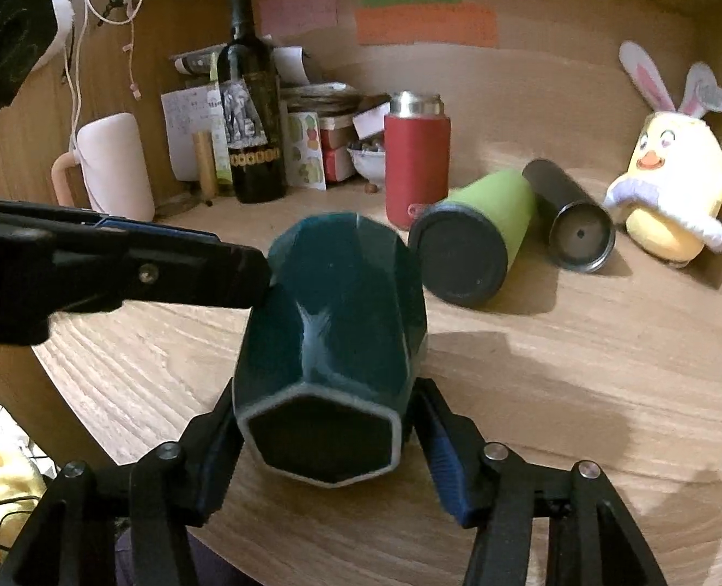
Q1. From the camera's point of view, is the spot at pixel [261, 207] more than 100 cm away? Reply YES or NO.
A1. NO.

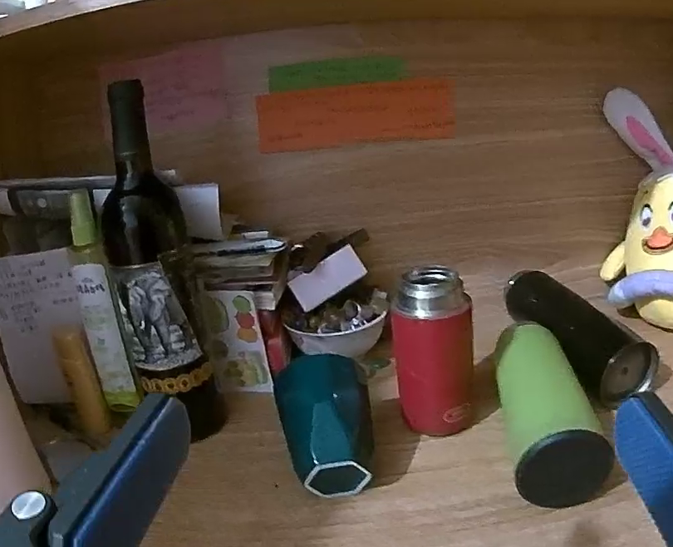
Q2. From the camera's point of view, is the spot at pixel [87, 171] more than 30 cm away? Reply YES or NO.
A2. YES.

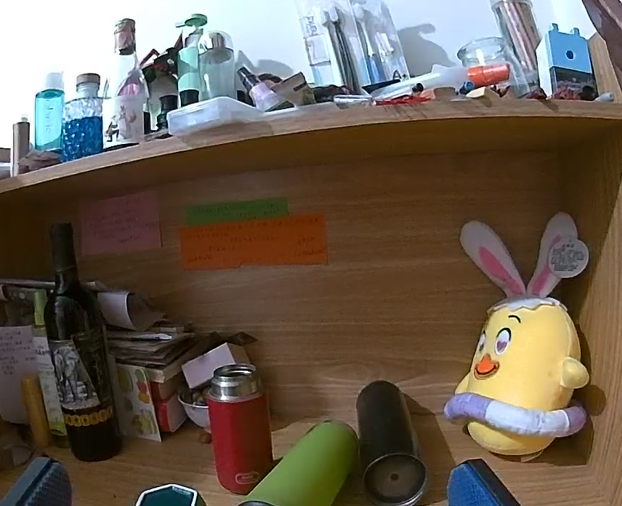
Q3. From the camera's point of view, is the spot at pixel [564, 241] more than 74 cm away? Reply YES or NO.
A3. NO.

